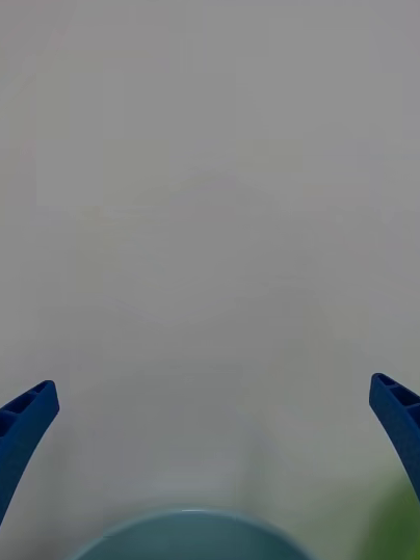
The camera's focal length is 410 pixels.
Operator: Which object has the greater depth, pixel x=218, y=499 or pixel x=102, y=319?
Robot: pixel x=218, y=499
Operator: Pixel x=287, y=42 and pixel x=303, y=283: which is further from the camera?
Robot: pixel x=303, y=283
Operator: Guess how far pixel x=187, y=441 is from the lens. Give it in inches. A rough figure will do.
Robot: 9
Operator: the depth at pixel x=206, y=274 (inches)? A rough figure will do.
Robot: 8
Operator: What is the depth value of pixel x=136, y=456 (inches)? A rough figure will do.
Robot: 9
